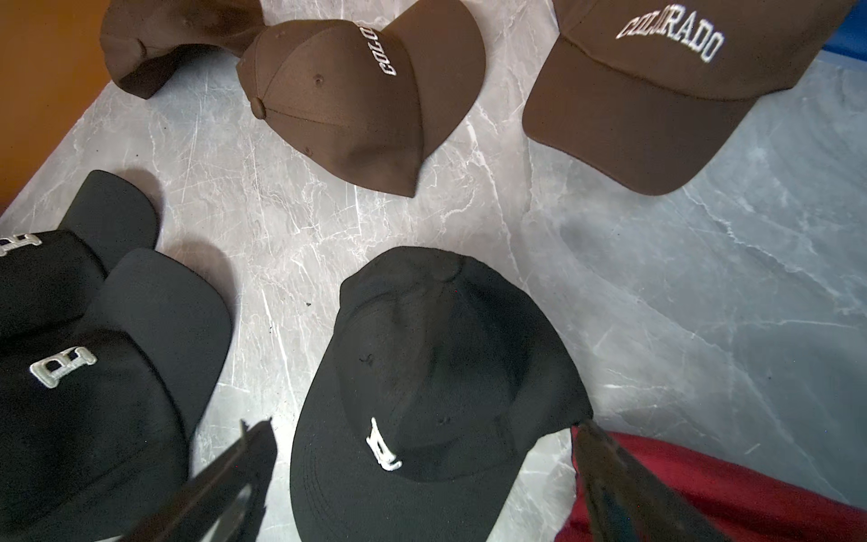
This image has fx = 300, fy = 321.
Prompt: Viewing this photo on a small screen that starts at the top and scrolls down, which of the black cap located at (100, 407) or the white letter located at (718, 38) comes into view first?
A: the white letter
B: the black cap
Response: A: the white letter

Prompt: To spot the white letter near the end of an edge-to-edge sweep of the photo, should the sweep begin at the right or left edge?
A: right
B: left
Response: B: left

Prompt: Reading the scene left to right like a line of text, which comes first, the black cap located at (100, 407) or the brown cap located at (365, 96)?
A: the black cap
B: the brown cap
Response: A: the black cap

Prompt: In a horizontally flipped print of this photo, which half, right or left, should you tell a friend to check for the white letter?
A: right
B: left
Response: B: left

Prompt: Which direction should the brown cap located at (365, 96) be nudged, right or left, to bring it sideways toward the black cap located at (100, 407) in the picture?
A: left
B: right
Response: A: left

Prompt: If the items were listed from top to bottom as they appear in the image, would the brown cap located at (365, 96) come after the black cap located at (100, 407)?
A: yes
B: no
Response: B: no

